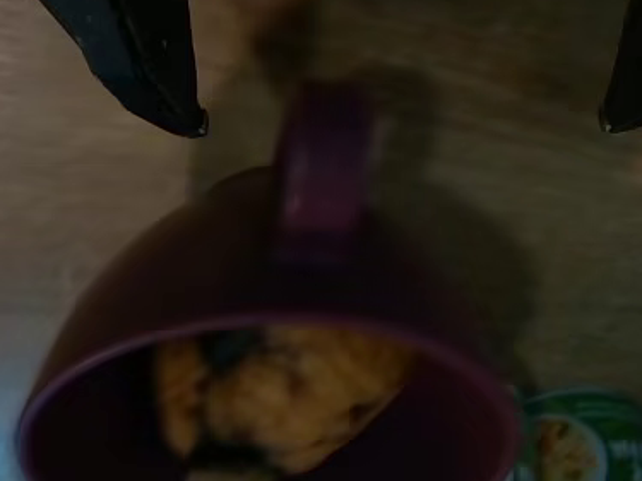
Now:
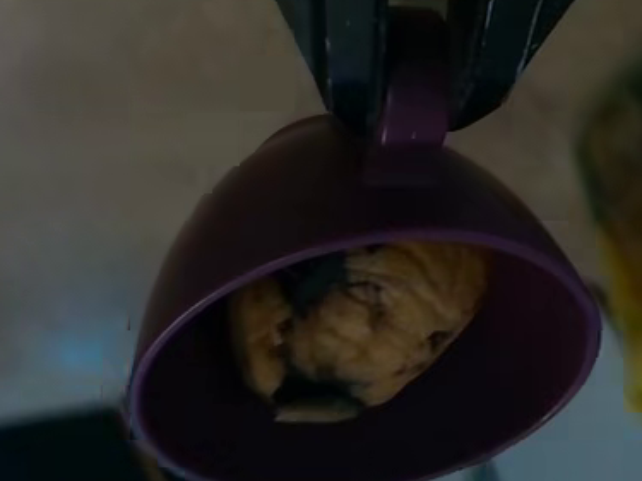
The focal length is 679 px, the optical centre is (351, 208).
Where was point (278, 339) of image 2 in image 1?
moved
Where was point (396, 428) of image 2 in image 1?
moved
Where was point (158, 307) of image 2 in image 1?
on the gripper
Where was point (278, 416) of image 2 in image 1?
moved
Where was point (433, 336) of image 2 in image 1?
moved
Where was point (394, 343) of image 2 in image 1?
moved
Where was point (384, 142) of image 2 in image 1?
on the gripper
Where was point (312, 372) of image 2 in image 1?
moved
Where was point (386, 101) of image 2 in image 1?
on the gripper
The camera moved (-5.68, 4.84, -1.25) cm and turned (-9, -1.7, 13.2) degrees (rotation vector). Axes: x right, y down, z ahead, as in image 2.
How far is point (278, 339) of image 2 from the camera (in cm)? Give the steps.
Match in image 1: it moved, so can't triangulate
Estimated depth ≈ 15.8 cm
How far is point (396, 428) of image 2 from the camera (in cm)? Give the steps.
Match in image 1: it moved, so can't triangulate
Estimated depth ≈ 18.0 cm
